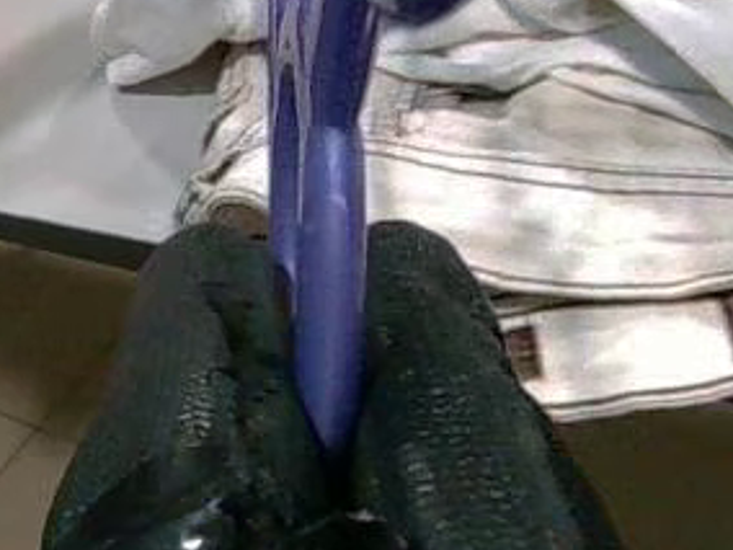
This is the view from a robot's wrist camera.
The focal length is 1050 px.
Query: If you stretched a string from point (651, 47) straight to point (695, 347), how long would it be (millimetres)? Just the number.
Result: 77
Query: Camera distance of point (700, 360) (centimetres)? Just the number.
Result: 24.7
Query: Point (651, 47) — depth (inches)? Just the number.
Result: 10.7
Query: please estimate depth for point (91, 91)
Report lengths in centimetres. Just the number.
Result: 41.1
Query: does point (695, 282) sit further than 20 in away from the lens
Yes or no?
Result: no
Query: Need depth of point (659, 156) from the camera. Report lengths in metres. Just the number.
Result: 0.263
